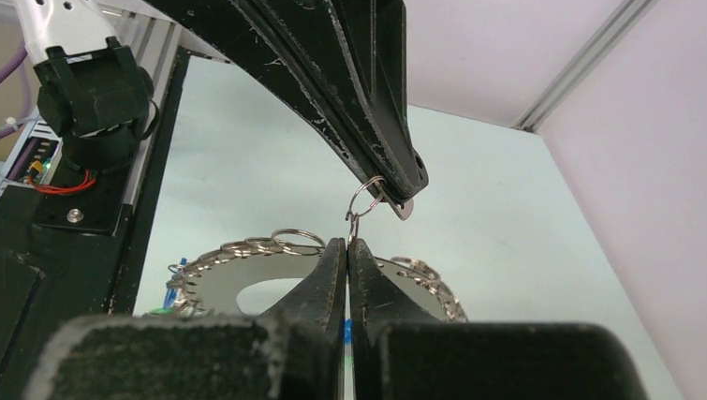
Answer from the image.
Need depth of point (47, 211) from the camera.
15.5 in
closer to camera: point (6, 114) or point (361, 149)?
point (361, 149)
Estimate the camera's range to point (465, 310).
20.1 in
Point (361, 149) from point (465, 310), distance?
16.7 in
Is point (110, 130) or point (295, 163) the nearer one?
point (110, 130)
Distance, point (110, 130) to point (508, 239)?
21.5 in
